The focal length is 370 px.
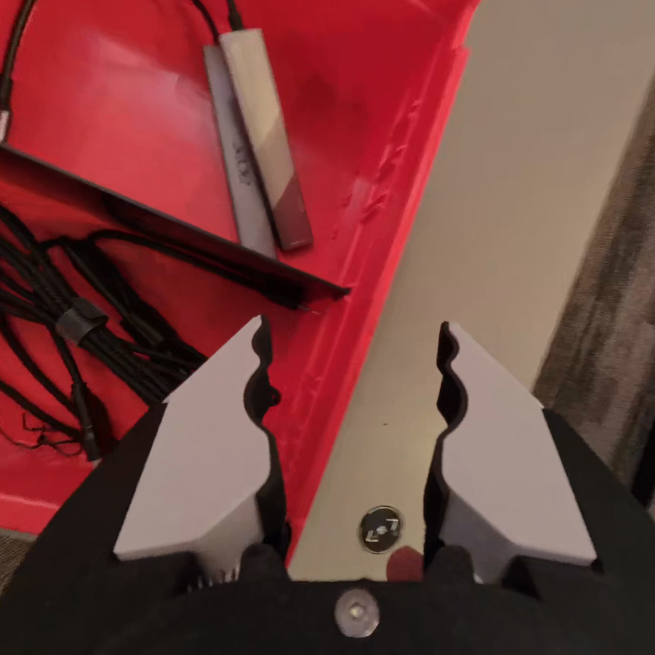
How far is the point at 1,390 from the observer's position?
20.3 centimetres

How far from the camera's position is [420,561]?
0.770 ft

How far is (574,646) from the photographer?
0.041m

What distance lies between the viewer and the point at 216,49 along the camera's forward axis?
22.0 centimetres

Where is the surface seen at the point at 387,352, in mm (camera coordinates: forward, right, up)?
(255, 44, -19)

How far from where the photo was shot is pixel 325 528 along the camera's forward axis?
0.243 metres

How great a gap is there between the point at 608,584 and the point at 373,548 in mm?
231

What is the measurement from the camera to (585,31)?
11.71 inches

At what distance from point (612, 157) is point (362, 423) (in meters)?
0.299

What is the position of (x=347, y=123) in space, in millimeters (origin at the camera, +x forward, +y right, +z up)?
(252, 16, 129)

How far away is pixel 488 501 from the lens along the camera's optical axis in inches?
2.50

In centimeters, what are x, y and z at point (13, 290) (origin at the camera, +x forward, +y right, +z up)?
(19.4, -15.0, 1.6)

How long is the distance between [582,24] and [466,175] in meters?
0.163

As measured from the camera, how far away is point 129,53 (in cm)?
22.8

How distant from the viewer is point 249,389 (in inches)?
3.80
